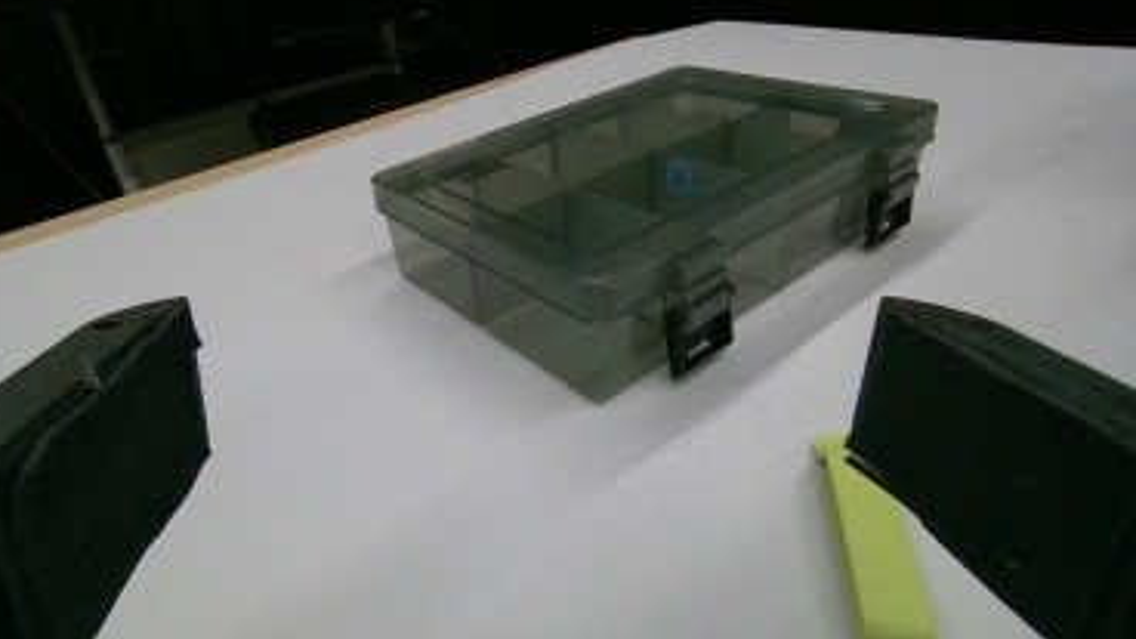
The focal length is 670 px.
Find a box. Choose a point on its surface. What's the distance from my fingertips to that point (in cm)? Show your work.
Where the fingertips would meet: pixel (542, 359), depth ≈ 11.2 cm
Box: pixel (628, 251), depth ≈ 20.0 cm
Ahead = object depth − fingertip depth = 20.0 − 11.2 = 8.8 cm
Right of the fingertips ≈ 3.4 cm
Down from the fingertips ≈ -2.7 cm
Straight-line distance = √(ahead² + right² + down²) = √(8.8² + 3.4² + (-2.7)²) = 9.8 cm
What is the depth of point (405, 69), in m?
1.715
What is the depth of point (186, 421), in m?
0.084
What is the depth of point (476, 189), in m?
0.260
